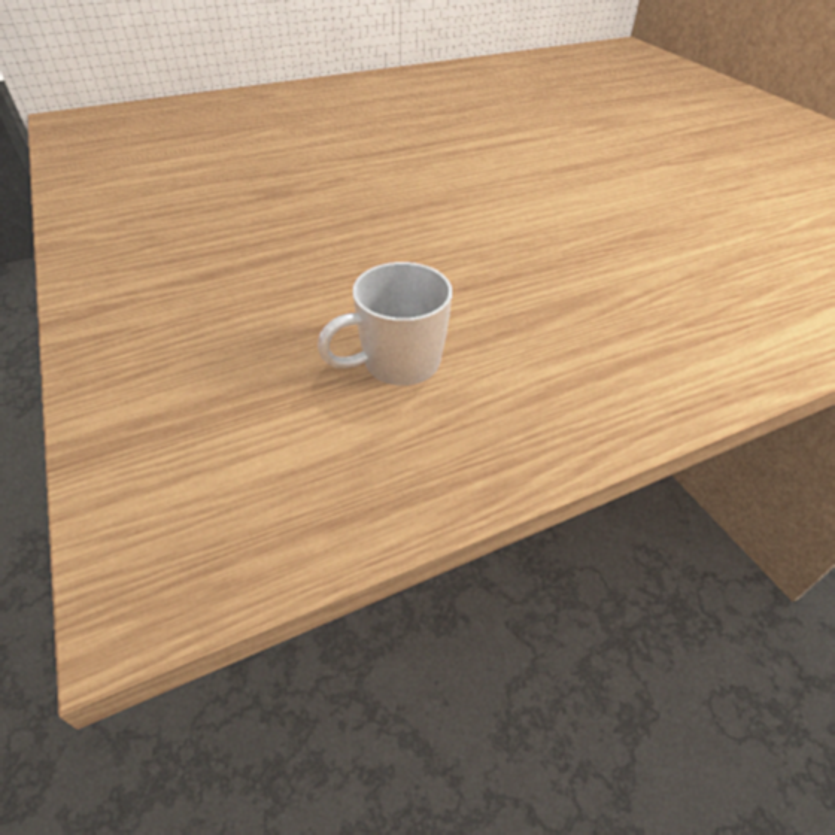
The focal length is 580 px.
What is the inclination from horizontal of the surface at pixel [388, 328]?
about 88 deg
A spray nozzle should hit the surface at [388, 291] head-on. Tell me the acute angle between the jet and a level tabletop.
about 4 deg
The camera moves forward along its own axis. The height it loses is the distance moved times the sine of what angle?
about 47 deg
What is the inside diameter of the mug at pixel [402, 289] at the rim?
about 8.0 cm
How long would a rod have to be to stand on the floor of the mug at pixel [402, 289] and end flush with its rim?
about 7.5 cm
